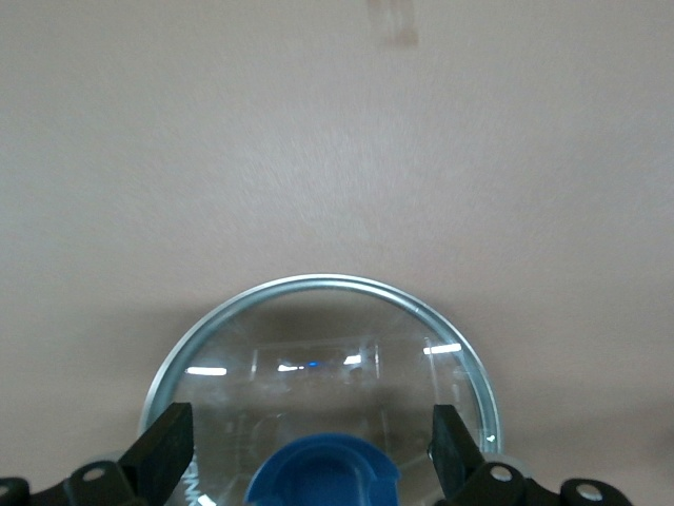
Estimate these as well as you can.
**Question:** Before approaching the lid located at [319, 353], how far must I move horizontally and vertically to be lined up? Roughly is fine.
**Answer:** Just 0 millimeters right and 14 millimeters up.

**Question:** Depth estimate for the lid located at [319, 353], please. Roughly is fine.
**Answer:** It's roughly 195 millimeters from the lens.

